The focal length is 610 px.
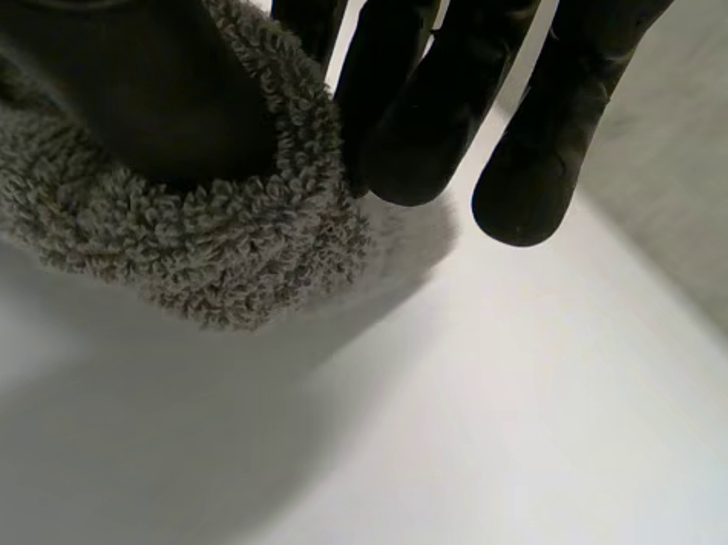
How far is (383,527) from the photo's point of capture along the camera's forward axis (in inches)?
7.21

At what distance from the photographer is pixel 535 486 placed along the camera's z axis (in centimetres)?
24.5

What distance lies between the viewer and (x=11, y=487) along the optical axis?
0.128 meters

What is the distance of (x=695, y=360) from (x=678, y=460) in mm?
192

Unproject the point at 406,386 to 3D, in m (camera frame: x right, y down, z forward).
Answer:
(0.016, 0.043, 0.231)

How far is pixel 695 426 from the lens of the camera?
39.9 cm

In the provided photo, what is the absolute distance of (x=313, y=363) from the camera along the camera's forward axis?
0.203 m

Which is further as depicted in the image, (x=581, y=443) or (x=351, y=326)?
(x=581, y=443)

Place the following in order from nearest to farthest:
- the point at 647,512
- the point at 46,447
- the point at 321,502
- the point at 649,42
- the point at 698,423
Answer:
the point at 46,447, the point at 321,502, the point at 647,512, the point at 698,423, the point at 649,42

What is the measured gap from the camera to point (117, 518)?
5.41 inches

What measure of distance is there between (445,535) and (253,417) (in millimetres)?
75

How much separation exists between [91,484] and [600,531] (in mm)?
203

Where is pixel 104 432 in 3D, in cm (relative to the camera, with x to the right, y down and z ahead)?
(-6.4, 3.9, 14.6)

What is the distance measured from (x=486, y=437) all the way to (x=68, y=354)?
0.528 feet

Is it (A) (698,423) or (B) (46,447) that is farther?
(A) (698,423)

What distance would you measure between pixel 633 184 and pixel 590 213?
0.172 feet

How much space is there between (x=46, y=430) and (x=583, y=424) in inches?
9.72

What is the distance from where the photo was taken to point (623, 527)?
10.46 inches

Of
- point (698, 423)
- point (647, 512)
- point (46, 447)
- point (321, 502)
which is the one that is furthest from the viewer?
point (698, 423)

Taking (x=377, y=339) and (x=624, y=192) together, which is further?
(x=624, y=192)

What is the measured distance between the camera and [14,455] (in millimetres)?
131

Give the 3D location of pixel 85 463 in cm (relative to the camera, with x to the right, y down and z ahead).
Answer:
(-6.5, 4.5, 13.9)

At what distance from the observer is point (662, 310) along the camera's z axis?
539mm
